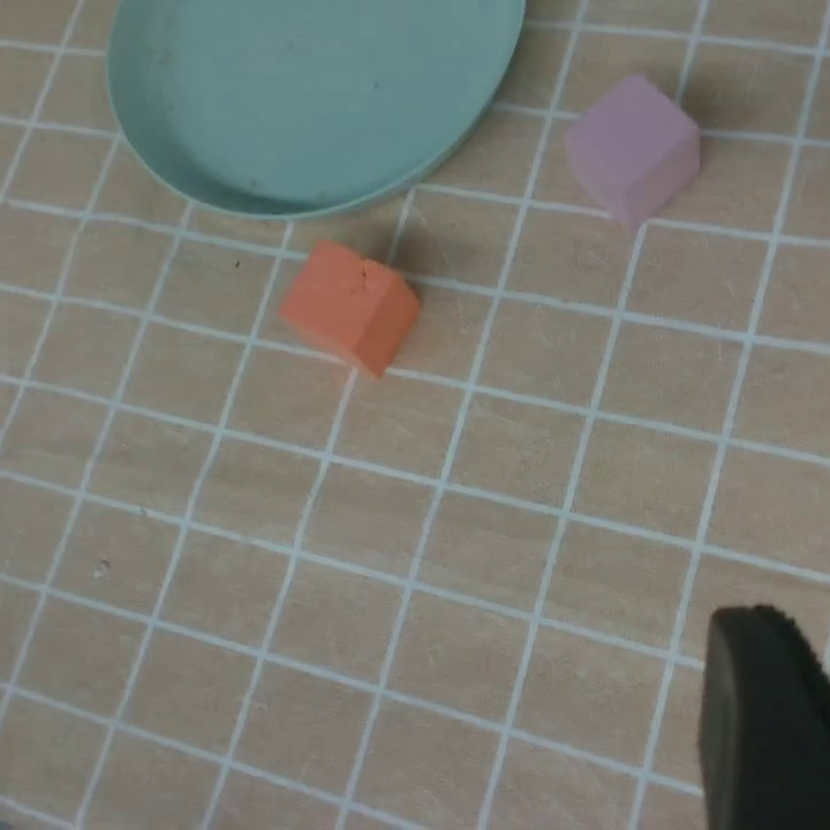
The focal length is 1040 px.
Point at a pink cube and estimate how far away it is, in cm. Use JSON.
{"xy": [635, 136], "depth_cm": 37.5}
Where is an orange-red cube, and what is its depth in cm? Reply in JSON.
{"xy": [348, 307], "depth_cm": 38.5}
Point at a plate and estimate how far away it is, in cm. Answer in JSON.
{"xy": [297, 102], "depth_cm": 45.6}
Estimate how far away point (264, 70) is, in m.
0.464
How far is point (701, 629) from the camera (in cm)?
35.6
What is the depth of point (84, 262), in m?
0.462
